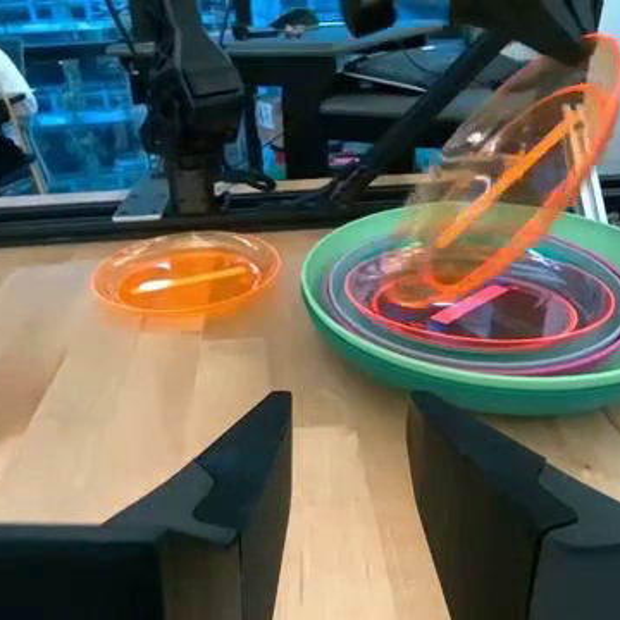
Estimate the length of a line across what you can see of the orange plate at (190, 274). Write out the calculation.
Actual size: about 15.8 cm
Opposite edges: (93, 274), (276, 274)
Size in the image = 276 - 93 = 183 px
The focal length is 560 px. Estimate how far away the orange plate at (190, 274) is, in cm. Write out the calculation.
Distance = focal length * actual size / size in the image = 560 * 15.8 / 183 = 48.3 cm
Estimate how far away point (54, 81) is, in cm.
298.8
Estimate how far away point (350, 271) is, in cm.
39.9
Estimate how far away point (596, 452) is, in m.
0.287
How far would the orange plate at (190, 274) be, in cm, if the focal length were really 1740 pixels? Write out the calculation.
Distance = focal length * actual size / size in the image = 1740 * 15.8 / 183 = 150.2 cm
